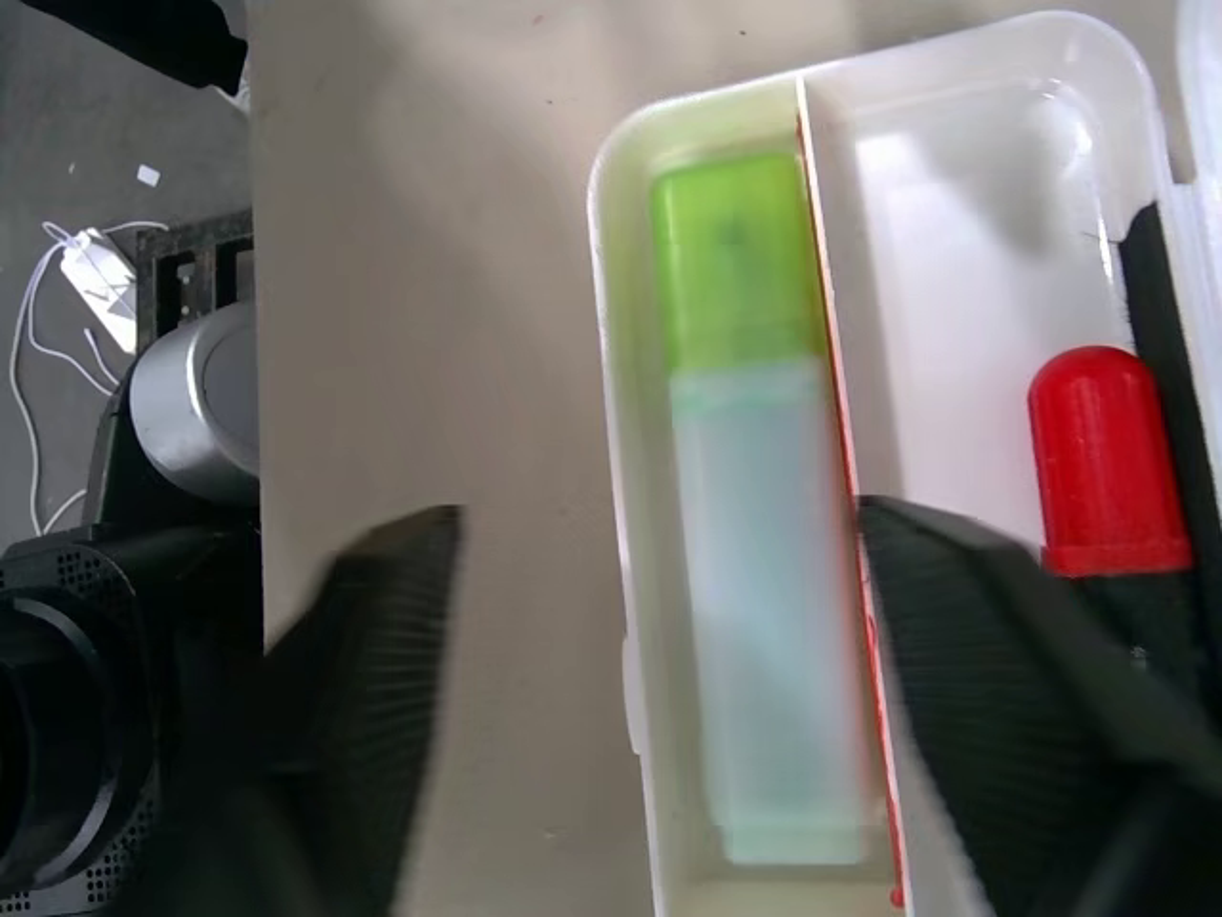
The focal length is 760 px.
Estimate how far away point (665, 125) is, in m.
0.14
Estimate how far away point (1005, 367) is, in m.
0.13
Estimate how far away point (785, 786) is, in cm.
13.0
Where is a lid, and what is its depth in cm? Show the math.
Position in the image: (739, 300)
Edge pixels: (721, 161), (749, 364)
Span in pixels = √((749 − 721)² + (364 − 161)²) = 205 px
Physical span ≈ 3.9 cm
Distance from the camera = focal length × physical span ÷ span in pixels = 760 × 3.9 ÷ 205 = 14.5 cm
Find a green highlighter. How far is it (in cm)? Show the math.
Position in the image: (757, 440)
Edge pixels: (730, 159), (797, 864)
Span in pixels = √((797 − 730)² + (864 − 159)²) = 708 px
Physical span ≈ 12.7 cm
Distance from the camera = focal length × physical span ÷ span in pixels = 760 × 12.7 ÷ 708 = 13.6 cm
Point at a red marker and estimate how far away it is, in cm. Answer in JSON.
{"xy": [1110, 495], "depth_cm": 11.6}
